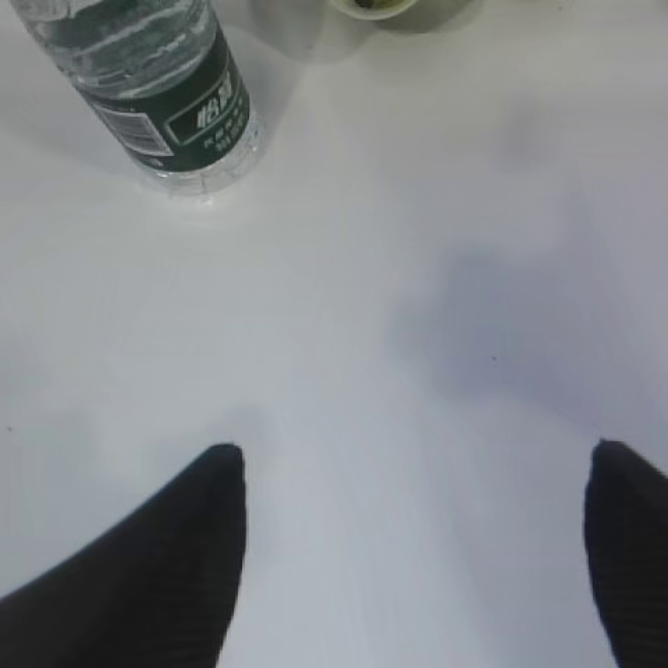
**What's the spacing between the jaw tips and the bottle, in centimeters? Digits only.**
18.2

